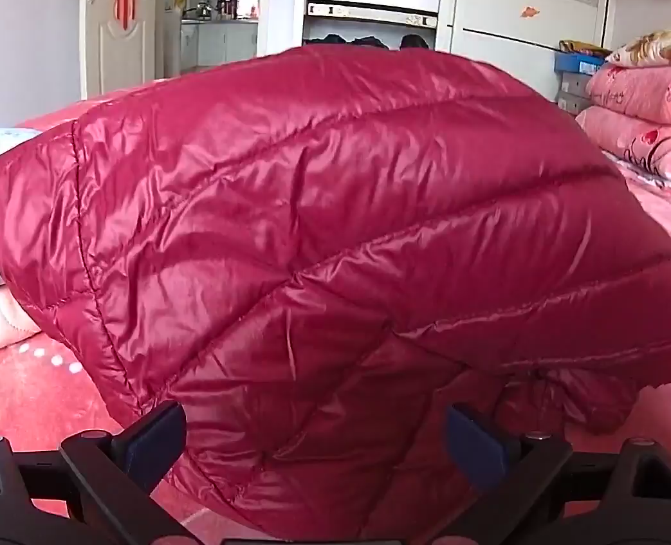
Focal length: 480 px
Query: camera to the point at (312, 2) distance pls
Tell me briefly.
Result: The distance from the camera to the point at (312, 2) is 2.09m.
Query: camera to the point at (127, 6) distance pls
Tell me briefly.
Result: The distance from the camera to the point at (127, 6) is 2.17m.
Query: camera to the point at (311, 7) distance pls
Tell me briefly.
Result: The distance from the camera to the point at (311, 7) is 2.10m.
Query: camera to the point at (609, 36) distance pls
Tell me briefly.
Result: The distance from the camera to the point at (609, 36) is 1.84m.
